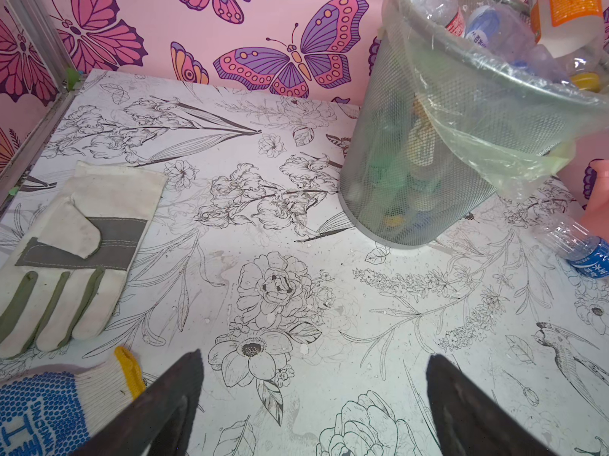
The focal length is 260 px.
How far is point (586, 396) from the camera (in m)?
0.376
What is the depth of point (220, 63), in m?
0.560
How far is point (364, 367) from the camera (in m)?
0.334
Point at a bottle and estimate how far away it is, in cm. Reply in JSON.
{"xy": [588, 252], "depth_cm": 47.5}
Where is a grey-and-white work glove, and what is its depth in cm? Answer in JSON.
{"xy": [52, 295], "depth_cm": 29.6}
